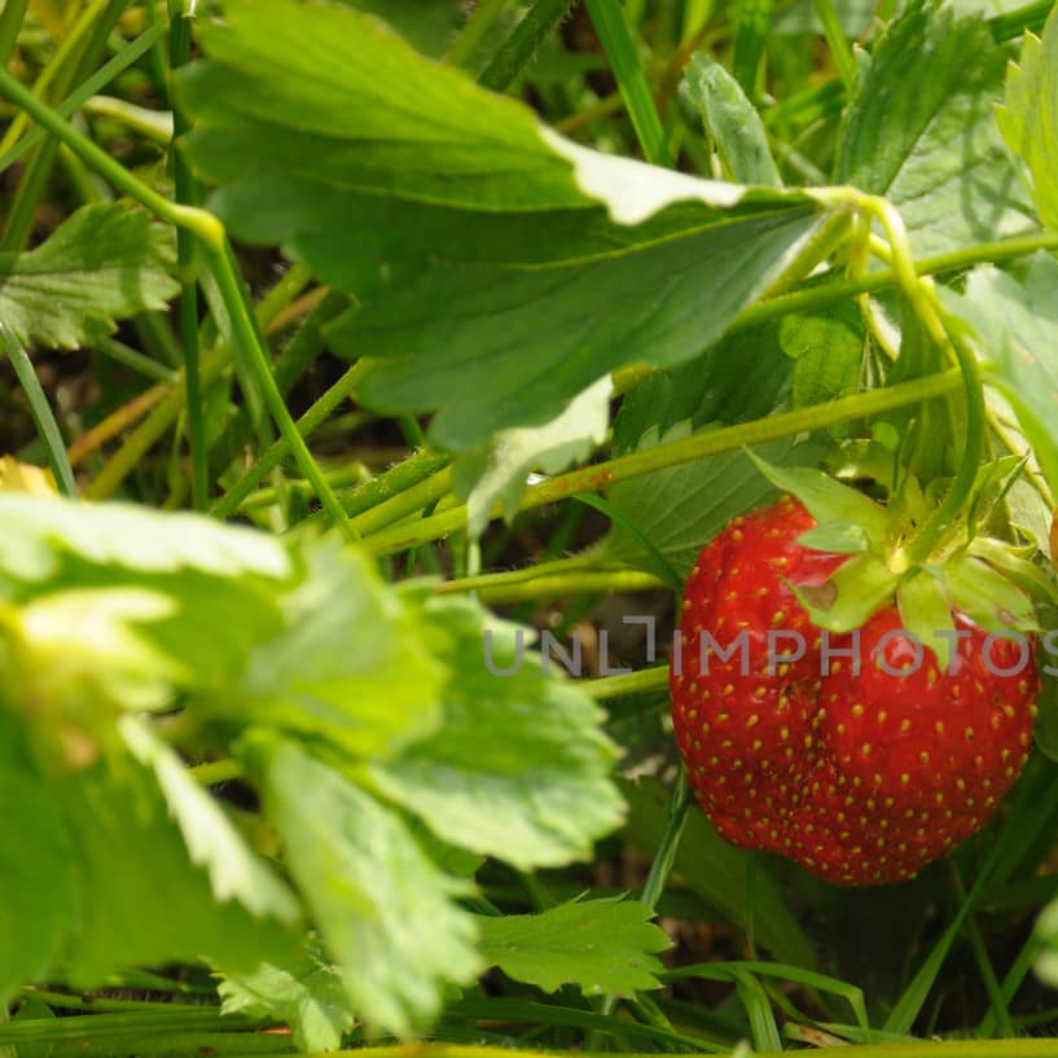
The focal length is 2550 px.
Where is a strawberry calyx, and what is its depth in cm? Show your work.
Location: (911, 562)
Edges: (751, 457), (1035, 606)
Size in pixels = sqrt((1035 - 751)**2 + (606 - 457)**2) = 321 px
True size ~ 3.1 cm
Distance = focal length * true size / size in pixels = 2550 * 3.1 / 321 = 24.6 cm
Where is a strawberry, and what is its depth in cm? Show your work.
Location: (839, 703)
Edges: (694, 566), (980, 824)
Size in pixels = sqrt((980 - 694)**2 + (824 - 566)**2) = 385 px
True size ~ 3.8 cm
Distance = focal length * true size / size in pixels = 2550 * 3.8 / 385 = 25.2 cm
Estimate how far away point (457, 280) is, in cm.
21.5
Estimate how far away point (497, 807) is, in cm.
19.7
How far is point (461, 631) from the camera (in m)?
0.194
